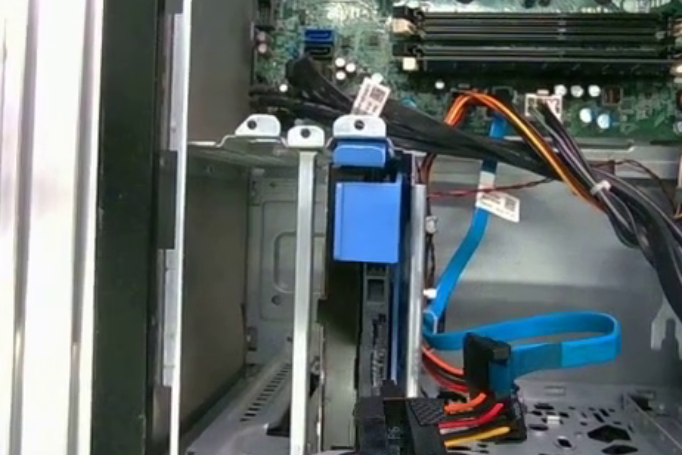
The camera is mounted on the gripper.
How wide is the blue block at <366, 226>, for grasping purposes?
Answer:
The true width of the blue block at <366, 226> is 0.9 in.
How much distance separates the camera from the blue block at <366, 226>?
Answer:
Relative to the camera, the blue block at <366, 226> sits at a depth of 7.7 in.
